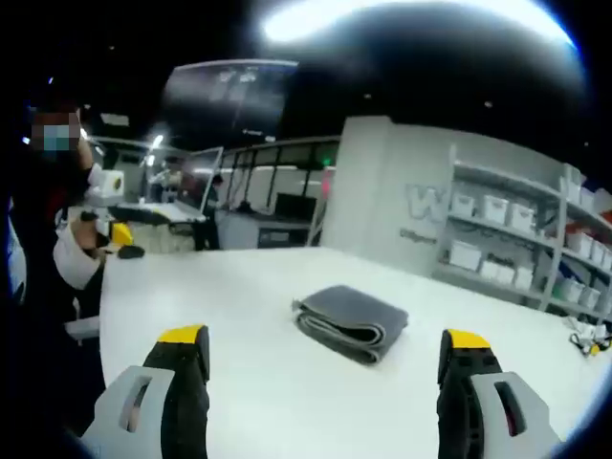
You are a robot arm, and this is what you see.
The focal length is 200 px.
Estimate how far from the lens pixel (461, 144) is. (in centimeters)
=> 207.2 centimeters
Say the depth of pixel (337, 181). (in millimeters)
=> 2958 millimeters
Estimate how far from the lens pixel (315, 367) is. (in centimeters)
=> 26.0 centimeters
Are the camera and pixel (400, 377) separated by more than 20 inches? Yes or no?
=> no
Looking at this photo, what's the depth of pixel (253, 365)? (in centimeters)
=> 23.6 centimeters
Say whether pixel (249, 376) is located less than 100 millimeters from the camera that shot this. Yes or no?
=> no
